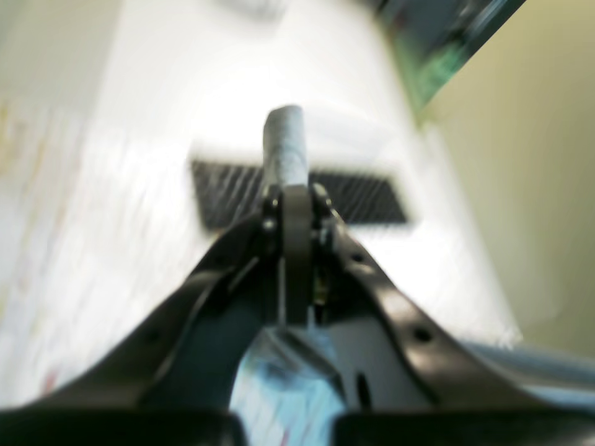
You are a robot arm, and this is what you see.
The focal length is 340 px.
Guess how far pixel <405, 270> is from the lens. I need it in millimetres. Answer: 575 mm.
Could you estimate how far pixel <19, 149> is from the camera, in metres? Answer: 0.389 m.
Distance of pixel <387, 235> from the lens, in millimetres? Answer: 600 mm.
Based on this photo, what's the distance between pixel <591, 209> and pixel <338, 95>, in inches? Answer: 21.4 in.
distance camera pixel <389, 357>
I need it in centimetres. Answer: 6.4 cm.
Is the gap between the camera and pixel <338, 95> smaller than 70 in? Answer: Yes.
